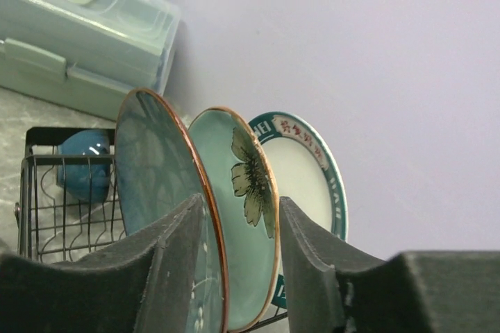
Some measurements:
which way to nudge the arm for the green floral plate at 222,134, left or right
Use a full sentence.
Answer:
To line up with the green floral plate at 222,134, the gripper must shift left.
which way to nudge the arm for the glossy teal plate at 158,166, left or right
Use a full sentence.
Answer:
To line up with the glossy teal plate at 158,166, the gripper must shift left.
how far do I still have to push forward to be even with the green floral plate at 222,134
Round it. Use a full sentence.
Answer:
The remaining forward travel before the fingers are even with the green floral plate at 222,134 is 12 cm.
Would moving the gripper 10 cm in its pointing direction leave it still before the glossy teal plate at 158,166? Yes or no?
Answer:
No.
